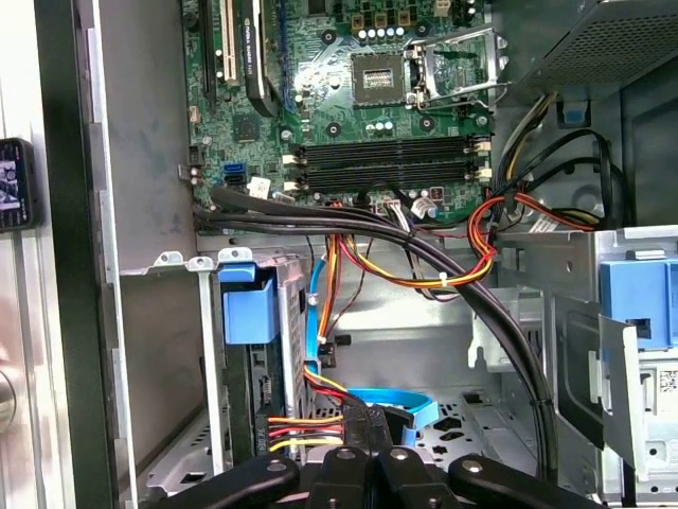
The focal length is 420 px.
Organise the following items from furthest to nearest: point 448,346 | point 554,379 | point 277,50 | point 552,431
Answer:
1. point 448,346
2. point 277,50
3. point 554,379
4. point 552,431

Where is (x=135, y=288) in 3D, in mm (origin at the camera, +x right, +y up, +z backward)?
(-126, -18, -258)

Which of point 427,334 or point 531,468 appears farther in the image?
point 427,334

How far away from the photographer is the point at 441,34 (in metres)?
0.33

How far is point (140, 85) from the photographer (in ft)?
0.92

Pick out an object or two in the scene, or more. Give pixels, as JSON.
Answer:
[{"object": "flat blue cable", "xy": [397, 403]}]

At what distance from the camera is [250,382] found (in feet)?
0.70

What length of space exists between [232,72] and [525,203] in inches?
9.57

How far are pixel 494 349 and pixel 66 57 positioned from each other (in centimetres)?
30.3

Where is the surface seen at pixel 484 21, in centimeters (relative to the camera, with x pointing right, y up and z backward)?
(11.5, 18.7, -32.8)

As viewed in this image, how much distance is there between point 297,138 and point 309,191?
0.05 metres

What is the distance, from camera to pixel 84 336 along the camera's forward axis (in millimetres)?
195

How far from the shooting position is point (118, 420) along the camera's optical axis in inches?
7.98

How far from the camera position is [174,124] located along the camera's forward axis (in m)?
0.33

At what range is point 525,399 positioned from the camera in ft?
0.96

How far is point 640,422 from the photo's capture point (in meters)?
0.16

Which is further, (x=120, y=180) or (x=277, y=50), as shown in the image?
(x=277, y=50)

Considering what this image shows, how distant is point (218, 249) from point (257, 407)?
0.18 m
